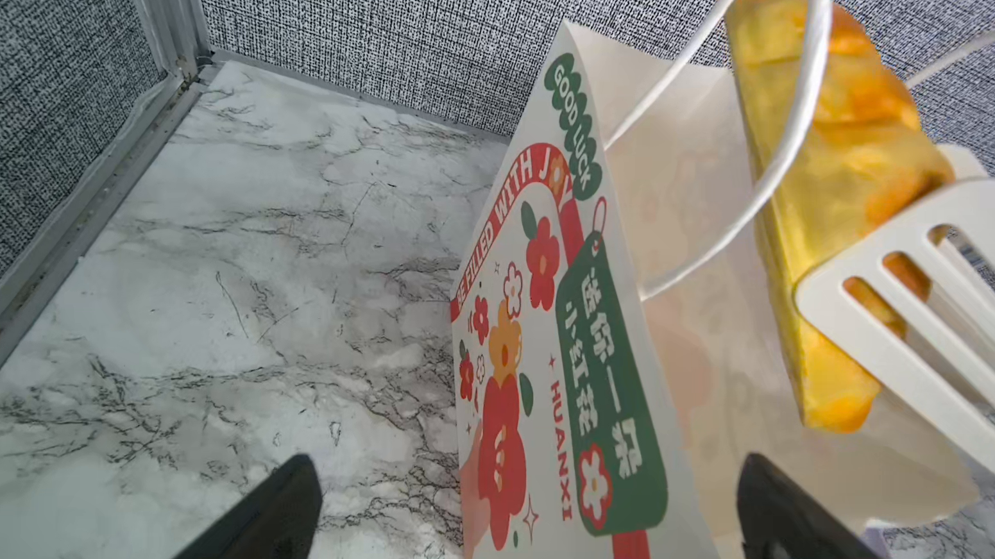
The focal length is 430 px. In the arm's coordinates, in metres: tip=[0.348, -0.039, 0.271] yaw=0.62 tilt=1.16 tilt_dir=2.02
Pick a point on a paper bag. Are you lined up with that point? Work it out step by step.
Paper bag: pixel (619, 401)
Where the gripper would land if lowered straight down: (386, 551)
Offset right in the picture ≈ 0.042 m
Offset up in the picture ≈ 0.025 m
Picture right, in the arm's axes = (cos(yaw), sin(yaw)) = (cos(0.62), sin(0.62)) = (0.814, 0.581)
Picture up, in the arm's axes = (-sin(yaw), cos(yaw)) = (-0.581, 0.814)
Move = offset right × picture right + offset up × picture up = 0.042 × (0.814, 0.581) + 0.025 × (-0.581, 0.814) = (0.020, 0.045) m
Target = tip + move = (0.348, -0.039) + (0.020, 0.045) = (0.368, 0.006) m
Length of the move = √(0.020² + 0.045²) = 0.049 m
Lined up (within 0.02 m)? 0.049 ≥ 0.02, so no
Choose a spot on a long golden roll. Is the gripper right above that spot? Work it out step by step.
Long golden roll: pixel (867, 163)
Where the gripper would land if lowered straight down: (386, 551)
Offset right in the picture ≈ 0.078 m
Offset up in the picture ≈ 0.064 m
Picture right, in the arm's axes = (cos(yaw), sin(yaw)) = (cos(0.62), sin(0.62)) = (0.814, 0.581)
Picture up, in the arm's axes = (-sin(yaw), cos(yaw)) = (-0.581, 0.814)
Move = offset right × picture right + offset up × picture up = 0.078 × (0.814, 0.581) + 0.064 × (-0.581, 0.814) = (0.026, 0.097) m
Target = tip + move = (0.348, -0.039) + (0.026, 0.097) = (0.374, 0.058) m
Length of the move = √(0.026² + 0.097²) = 0.100 m
Lined up (within 0.02 m)? 0.100 ≥ 0.02, so no
